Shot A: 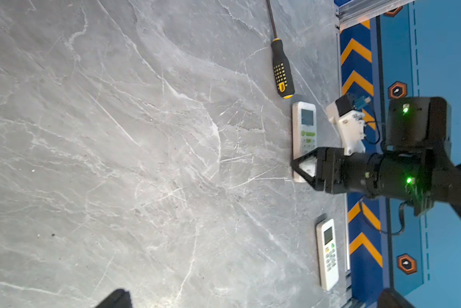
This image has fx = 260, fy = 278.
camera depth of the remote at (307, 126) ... 49.6 cm
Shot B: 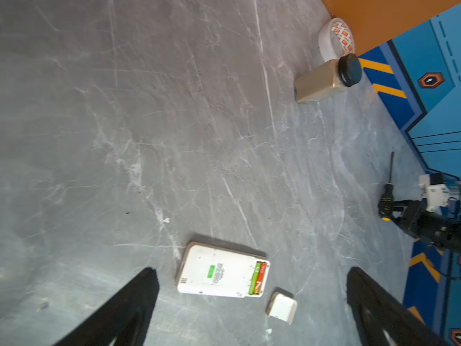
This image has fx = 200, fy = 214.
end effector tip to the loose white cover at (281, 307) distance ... 30.8 cm
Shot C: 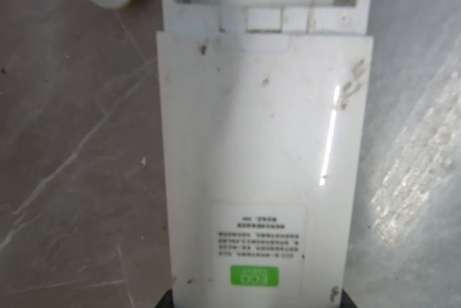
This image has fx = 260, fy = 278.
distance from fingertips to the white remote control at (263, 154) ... 5.7 cm
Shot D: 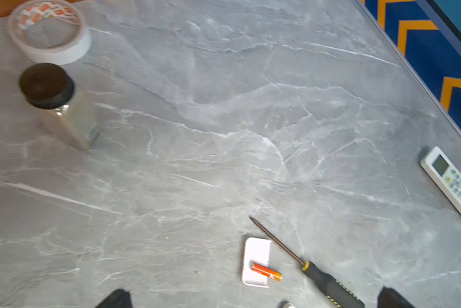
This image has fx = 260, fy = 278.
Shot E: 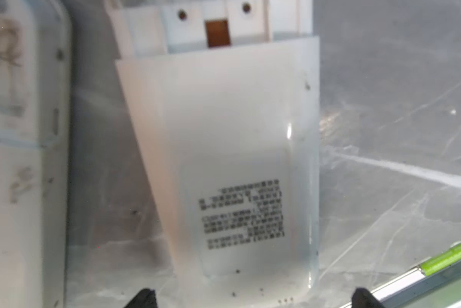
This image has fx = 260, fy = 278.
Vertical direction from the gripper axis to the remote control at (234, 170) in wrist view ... up
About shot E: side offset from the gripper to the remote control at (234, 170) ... 0.5 cm left
